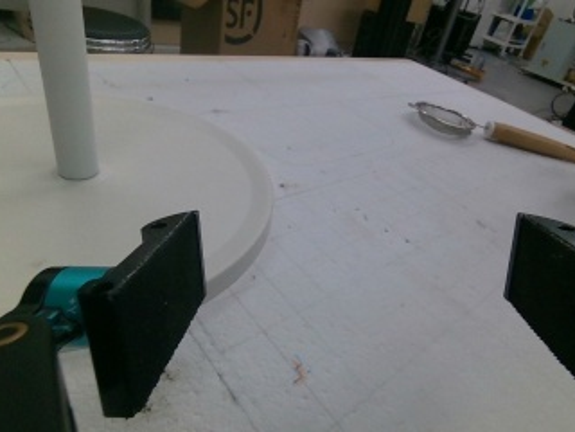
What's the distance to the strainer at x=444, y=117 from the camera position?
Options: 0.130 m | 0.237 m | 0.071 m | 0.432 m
0.432 m
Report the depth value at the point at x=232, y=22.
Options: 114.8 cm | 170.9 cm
170.9 cm
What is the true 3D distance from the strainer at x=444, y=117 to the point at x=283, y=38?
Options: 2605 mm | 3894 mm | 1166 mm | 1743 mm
1743 mm
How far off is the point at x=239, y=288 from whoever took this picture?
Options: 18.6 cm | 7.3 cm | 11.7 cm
18.6 cm
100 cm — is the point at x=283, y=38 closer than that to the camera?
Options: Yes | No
No
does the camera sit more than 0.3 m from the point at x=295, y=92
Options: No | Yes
Yes
